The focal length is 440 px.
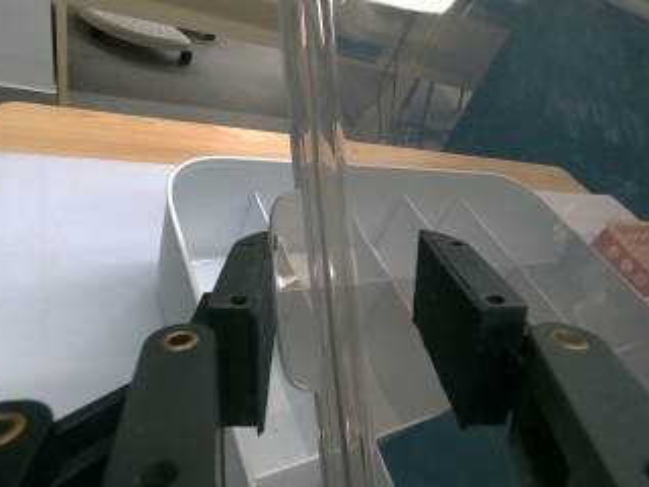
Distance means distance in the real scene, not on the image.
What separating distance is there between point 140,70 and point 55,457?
1.809m

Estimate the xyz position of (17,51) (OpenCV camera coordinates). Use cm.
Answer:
(-80.7, -50.4, 111.0)

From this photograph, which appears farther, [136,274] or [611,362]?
[136,274]

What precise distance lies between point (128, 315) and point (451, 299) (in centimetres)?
20.8

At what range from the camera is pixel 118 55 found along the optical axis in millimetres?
1611

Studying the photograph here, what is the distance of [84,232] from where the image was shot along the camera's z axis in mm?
270

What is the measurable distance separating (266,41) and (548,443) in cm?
150.9

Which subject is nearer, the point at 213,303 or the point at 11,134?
the point at 213,303

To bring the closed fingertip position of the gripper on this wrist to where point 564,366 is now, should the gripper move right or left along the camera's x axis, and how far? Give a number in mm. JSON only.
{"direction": "right", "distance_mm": 30}

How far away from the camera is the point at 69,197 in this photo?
28.5 cm

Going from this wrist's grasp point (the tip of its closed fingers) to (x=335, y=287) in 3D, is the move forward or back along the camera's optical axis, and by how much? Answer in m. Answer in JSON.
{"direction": "back", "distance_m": 0.022}

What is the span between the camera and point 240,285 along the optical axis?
0.081m

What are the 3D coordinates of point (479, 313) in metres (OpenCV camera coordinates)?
(0.026, 0.012, 0.074)

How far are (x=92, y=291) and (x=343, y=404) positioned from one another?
206 millimetres

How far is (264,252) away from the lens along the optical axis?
3.77 inches

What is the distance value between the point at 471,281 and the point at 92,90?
5.317ft

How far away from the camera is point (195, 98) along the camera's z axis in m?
1.603

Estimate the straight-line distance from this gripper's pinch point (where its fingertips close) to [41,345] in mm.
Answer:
181

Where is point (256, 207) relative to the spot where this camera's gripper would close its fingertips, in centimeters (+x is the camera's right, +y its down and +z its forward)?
(-4.6, -2.9, 15.5)

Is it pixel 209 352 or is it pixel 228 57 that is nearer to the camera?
pixel 209 352

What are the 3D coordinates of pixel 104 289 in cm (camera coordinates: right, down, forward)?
(-12.7, 2.6, 24.7)

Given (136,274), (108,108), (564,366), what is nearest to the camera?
(564,366)

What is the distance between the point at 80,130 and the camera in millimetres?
364

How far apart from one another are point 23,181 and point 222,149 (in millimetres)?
181

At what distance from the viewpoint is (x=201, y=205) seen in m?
0.256

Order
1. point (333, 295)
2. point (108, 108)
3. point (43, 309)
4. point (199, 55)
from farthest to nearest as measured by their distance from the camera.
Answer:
point (199, 55) → point (108, 108) → point (43, 309) → point (333, 295)

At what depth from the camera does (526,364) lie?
70 mm
